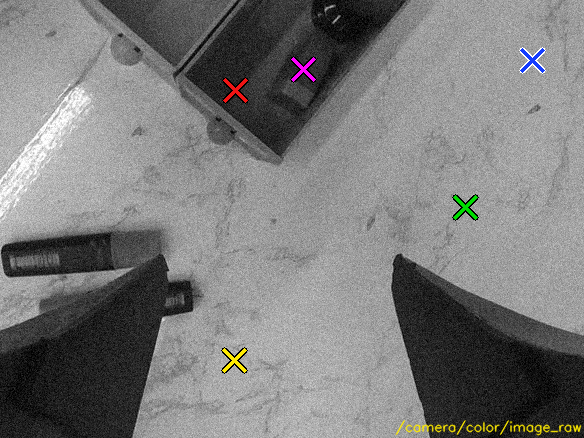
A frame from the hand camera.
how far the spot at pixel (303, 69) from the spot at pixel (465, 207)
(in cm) 18.9
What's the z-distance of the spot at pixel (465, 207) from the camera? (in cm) 34.5
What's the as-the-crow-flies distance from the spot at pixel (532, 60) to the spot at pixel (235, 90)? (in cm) 25.5
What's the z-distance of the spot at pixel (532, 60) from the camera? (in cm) 33.8
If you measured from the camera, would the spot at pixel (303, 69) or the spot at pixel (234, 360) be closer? spot at pixel (303, 69)
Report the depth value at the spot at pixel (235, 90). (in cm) 28.9
